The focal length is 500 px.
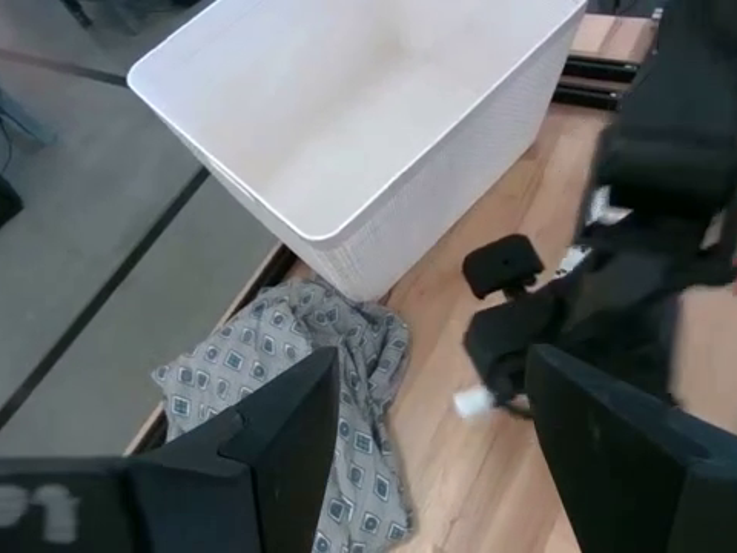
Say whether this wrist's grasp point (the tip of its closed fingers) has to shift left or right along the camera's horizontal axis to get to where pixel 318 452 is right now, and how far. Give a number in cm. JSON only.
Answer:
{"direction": "left", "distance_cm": 2.4}

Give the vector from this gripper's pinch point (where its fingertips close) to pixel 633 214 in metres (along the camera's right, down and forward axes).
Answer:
(0.133, -0.055, 0.163)

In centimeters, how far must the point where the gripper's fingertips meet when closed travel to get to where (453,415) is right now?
41.0

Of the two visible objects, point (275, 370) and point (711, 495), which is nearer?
point (711, 495)

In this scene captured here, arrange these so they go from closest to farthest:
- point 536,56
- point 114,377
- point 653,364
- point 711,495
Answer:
point 711,495 → point 653,364 → point 536,56 → point 114,377

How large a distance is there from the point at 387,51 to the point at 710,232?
22.80 inches

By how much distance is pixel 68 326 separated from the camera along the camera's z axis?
196.1 centimetres

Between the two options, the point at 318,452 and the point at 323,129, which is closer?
the point at 318,452

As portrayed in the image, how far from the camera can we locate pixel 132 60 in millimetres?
2965

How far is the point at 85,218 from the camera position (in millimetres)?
2296

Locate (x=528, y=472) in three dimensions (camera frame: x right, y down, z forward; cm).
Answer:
(14.8, 18.0, 44.7)

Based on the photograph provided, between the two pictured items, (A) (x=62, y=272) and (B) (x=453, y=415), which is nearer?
(B) (x=453, y=415)

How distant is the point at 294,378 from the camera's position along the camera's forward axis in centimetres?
8.8

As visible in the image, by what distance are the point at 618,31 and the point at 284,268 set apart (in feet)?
1.94

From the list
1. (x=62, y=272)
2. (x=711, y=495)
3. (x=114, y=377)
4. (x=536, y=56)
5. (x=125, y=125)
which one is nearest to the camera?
(x=711, y=495)

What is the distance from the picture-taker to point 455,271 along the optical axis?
582 millimetres

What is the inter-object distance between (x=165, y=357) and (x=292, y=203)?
1.30m

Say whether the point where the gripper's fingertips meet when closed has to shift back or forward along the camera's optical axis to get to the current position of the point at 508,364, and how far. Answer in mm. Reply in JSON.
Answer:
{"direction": "forward", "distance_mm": 205}

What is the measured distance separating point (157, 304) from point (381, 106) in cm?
146.7

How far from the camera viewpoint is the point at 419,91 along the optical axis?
705 mm

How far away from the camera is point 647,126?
25.5 cm

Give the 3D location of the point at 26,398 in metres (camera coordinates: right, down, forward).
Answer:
(-1.228, 0.440, 1.830)

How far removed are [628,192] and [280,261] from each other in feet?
1.50

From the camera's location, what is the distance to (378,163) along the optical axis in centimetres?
65.6

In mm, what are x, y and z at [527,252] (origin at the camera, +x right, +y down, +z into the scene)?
(133, -20, 409)

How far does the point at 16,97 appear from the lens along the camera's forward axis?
312.8cm

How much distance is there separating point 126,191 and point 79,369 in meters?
0.87
